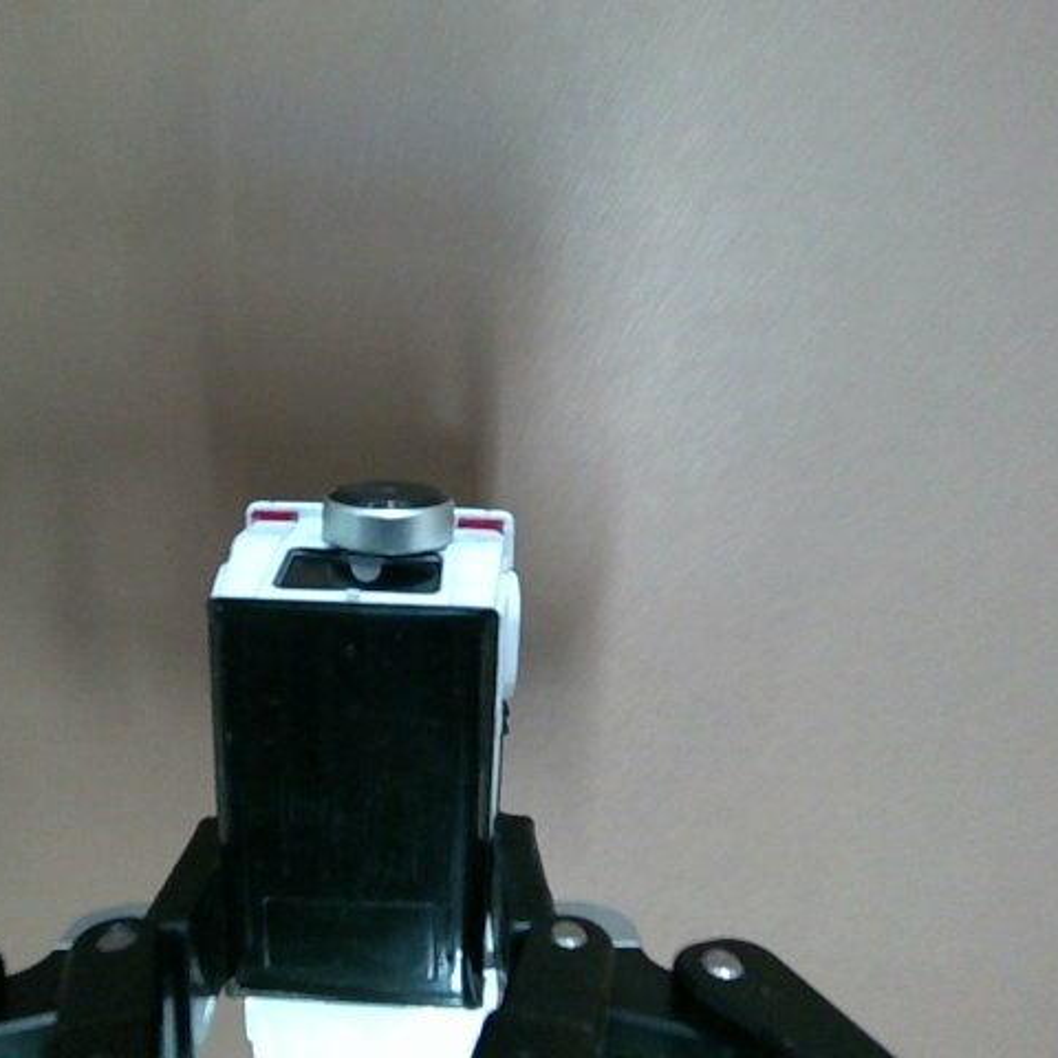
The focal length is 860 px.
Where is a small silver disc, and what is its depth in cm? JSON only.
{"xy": [386, 519], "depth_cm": 12.6}
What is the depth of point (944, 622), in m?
0.178
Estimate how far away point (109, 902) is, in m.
0.214
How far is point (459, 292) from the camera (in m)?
0.164
